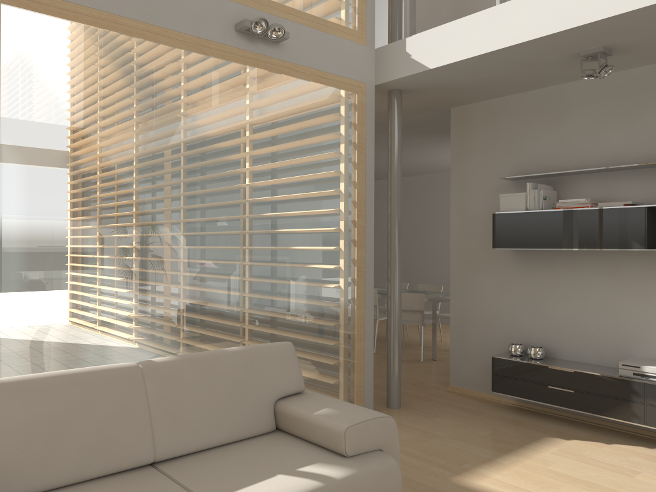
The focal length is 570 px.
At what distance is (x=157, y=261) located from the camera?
344 centimetres

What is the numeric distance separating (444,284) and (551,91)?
19.1 feet

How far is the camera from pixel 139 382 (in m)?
2.51

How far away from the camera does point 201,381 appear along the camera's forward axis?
2687 millimetres

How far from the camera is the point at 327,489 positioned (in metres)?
2.28

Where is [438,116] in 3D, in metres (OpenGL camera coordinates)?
(1.13, 1.32, -5.81)

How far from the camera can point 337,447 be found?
2.55 m

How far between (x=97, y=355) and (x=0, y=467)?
1154 millimetres

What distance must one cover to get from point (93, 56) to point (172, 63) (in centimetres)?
48

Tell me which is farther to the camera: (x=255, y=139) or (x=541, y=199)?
(x=541, y=199)

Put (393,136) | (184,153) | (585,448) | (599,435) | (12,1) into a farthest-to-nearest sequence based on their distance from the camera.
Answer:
(393,136), (599,435), (585,448), (184,153), (12,1)

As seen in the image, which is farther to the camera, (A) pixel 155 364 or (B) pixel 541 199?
(B) pixel 541 199

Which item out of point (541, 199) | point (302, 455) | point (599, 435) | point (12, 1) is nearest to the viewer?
point (302, 455)

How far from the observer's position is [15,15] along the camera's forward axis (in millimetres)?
2930

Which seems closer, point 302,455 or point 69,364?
point 302,455

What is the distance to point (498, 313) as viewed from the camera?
16.6 feet

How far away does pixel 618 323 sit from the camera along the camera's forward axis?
428 centimetres

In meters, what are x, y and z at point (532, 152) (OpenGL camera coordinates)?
(1.73, 0.79, -4.81)

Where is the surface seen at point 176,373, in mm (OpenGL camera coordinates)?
(-701, -589, -2630)

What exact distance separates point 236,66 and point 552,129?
2.62 meters

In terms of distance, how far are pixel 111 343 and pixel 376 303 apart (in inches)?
177

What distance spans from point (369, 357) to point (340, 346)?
35 cm

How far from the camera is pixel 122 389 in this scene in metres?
2.45
